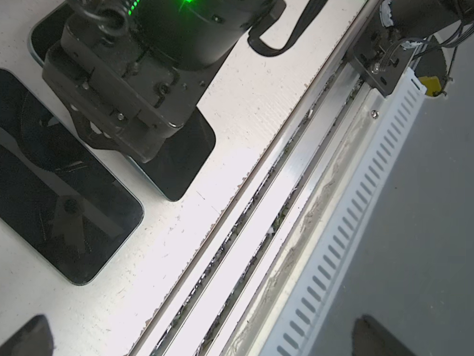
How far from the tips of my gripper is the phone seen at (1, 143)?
The straight-line distance between the gripper tips and the phone seen at (1, 143) is 194 millimeters.
